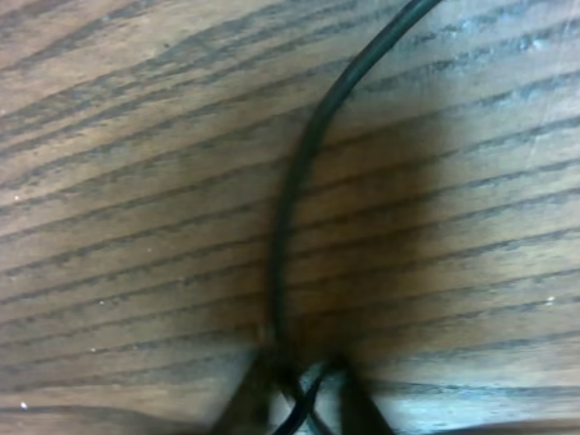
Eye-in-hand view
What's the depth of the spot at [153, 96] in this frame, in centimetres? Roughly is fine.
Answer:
9 cm
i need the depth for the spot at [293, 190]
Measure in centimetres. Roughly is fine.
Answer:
9 cm
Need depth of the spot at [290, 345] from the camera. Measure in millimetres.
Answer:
99 mm
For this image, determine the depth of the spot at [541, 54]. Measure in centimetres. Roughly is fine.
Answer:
8 cm
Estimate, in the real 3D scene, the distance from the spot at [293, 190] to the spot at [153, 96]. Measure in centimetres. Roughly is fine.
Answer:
4 cm
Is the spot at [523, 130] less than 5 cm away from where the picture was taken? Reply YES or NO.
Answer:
NO
